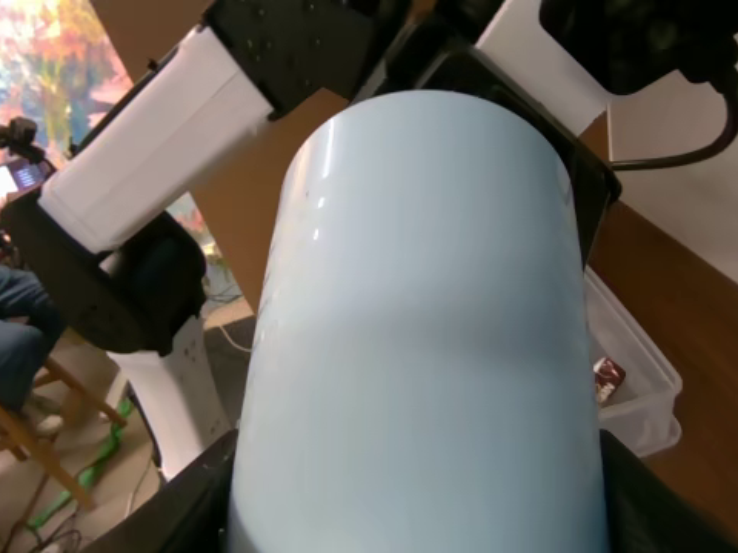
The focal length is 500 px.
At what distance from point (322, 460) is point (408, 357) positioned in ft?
0.061

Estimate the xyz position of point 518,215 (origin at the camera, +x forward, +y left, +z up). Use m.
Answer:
(0.086, -0.026, 0.011)

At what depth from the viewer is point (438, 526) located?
2.49 inches

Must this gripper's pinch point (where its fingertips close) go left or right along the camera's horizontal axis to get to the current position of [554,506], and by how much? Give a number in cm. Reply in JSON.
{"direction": "right", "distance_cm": 2.0}

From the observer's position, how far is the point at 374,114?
0.096m

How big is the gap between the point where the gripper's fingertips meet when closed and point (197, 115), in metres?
0.228

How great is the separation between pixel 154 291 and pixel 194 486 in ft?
1.040

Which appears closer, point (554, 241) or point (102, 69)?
point (554, 241)

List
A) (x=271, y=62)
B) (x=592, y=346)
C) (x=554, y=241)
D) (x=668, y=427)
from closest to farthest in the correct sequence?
(x=554, y=241) < (x=271, y=62) < (x=668, y=427) < (x=592, y=346)

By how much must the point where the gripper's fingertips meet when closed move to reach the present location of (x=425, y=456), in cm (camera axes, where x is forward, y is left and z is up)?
(-2.8, -0.2, 1.0)

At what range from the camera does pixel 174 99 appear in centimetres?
26.4

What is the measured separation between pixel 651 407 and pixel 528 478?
521mm

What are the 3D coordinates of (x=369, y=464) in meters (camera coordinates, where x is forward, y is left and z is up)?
(0.068, 0.000, -0.025)

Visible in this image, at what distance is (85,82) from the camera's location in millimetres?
2099

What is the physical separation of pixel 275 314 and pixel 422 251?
0.029 meters

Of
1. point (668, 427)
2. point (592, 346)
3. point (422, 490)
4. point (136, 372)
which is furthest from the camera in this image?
point (592, 346)

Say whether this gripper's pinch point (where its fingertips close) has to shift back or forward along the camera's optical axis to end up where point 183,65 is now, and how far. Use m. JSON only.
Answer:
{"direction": "forward", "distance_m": 0.156}

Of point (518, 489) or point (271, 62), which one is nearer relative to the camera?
point (518, 489)

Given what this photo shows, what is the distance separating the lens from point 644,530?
6.3 cm

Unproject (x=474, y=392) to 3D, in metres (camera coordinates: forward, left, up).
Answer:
(0.071, -0.015, -0.017)

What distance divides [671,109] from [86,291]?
0.845 metres

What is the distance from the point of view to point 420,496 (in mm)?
65

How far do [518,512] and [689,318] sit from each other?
778mm

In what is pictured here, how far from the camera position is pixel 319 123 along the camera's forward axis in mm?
879

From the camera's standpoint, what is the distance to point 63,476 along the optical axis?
5.967ft

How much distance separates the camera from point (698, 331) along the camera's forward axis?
2.218ft

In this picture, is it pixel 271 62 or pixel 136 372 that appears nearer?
pixel 271 62
